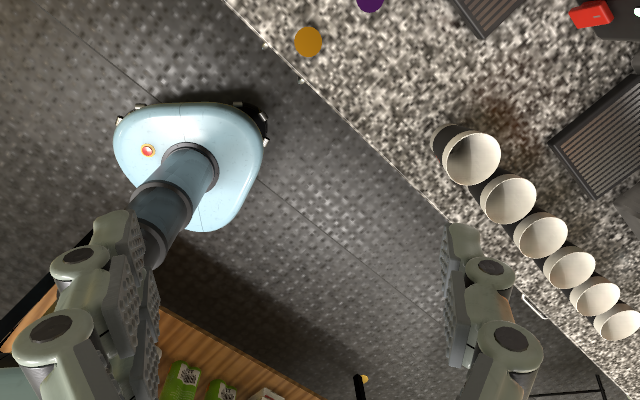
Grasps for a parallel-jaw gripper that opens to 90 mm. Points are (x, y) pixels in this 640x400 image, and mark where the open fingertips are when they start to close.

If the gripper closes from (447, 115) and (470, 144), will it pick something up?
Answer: Yes

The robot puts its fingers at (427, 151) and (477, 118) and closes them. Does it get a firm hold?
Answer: Yes

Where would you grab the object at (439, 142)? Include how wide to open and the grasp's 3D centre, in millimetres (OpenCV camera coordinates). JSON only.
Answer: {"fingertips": [[429, 162], [470, 117]], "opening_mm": 81, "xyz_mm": [184, -85, 497]}

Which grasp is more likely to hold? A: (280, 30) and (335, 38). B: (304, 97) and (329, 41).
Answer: A

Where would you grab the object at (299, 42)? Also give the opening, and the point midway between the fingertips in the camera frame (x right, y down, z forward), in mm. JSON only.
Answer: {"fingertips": [[292, 56], [323, 25]], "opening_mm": 58, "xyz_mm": [-17, -218, 482]}

